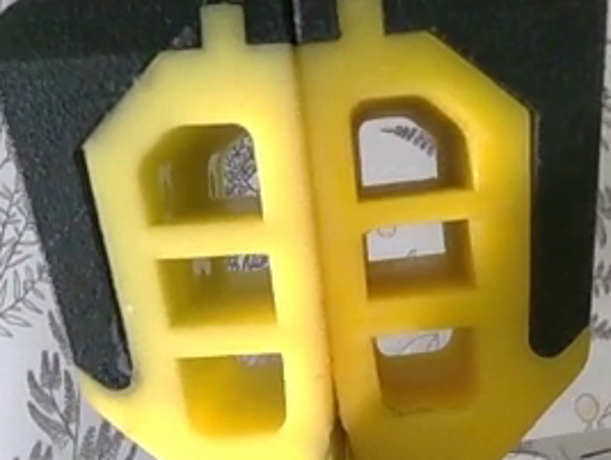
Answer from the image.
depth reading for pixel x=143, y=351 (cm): 9
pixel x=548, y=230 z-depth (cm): 9
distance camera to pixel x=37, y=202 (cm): 9
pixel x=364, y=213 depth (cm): 8
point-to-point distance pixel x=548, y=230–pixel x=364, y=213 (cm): 2
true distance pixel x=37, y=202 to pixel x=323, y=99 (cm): 3
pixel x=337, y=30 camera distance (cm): 8
